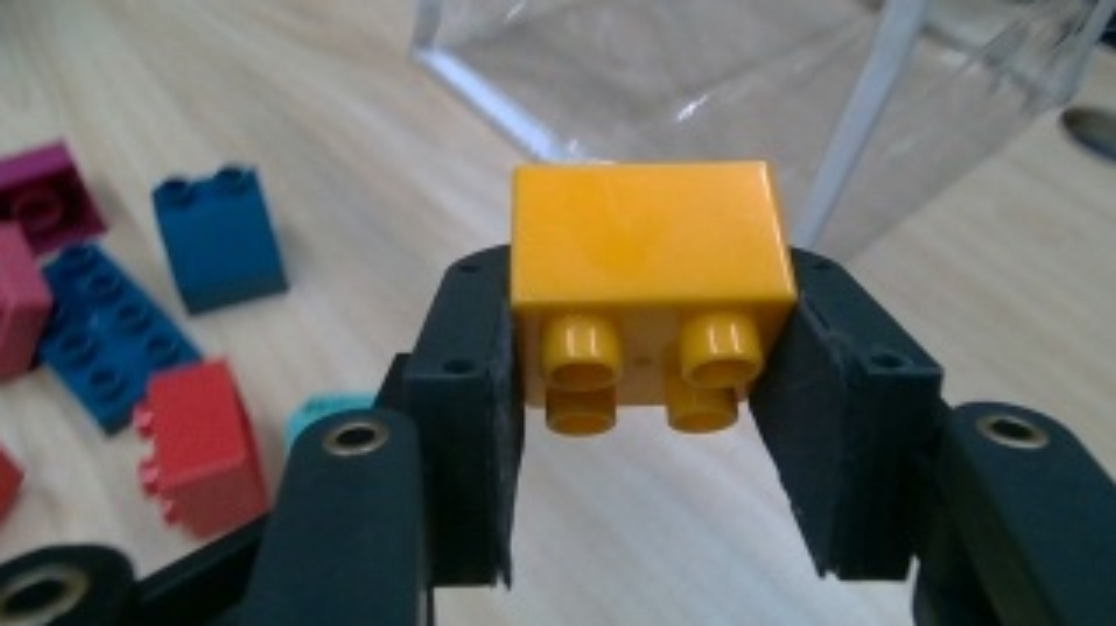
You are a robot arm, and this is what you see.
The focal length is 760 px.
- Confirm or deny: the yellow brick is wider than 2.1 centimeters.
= yep
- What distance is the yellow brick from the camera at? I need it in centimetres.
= 8.7
